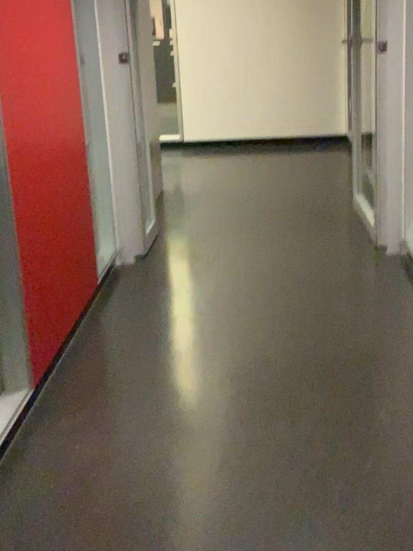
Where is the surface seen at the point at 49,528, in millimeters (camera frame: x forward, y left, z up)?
(2239, 410, -659)

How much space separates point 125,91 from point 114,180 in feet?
1.68

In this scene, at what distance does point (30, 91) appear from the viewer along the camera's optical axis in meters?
2.88

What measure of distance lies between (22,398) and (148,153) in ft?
7.96

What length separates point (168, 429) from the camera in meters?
2.67

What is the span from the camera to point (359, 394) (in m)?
2.81

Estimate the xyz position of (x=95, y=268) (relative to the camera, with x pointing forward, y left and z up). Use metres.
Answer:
(4.03, 0.54, 0.04)

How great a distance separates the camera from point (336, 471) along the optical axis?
240cm

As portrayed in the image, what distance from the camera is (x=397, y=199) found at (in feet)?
12.8

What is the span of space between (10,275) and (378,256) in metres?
2.11

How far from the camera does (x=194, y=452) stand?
2.53 m

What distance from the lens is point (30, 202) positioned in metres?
2.87

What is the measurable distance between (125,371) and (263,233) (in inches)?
72.1

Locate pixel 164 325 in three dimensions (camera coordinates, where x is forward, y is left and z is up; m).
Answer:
(3.51, 0.18, -0.21)

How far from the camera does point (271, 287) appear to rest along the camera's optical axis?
3.88 metres

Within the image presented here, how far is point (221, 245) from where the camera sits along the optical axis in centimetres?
455
